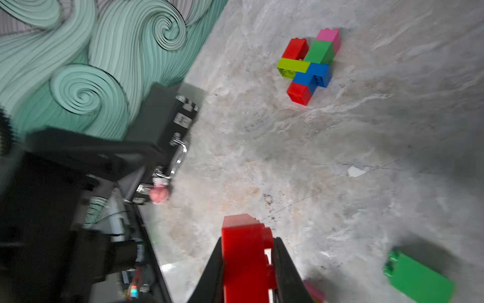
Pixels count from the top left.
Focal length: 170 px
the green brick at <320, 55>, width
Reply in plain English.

The green brick at <320, 55> has a width of 1.7 in.

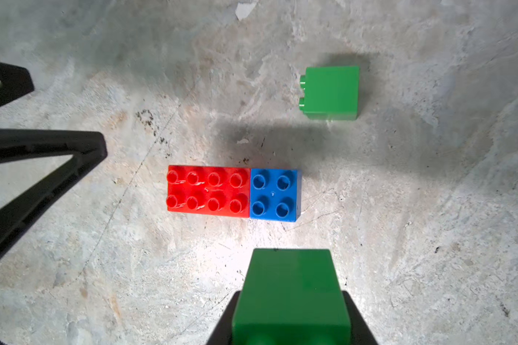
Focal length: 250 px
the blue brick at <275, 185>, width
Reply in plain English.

The blue brick at <275, 185> has a width of 1.3 in.

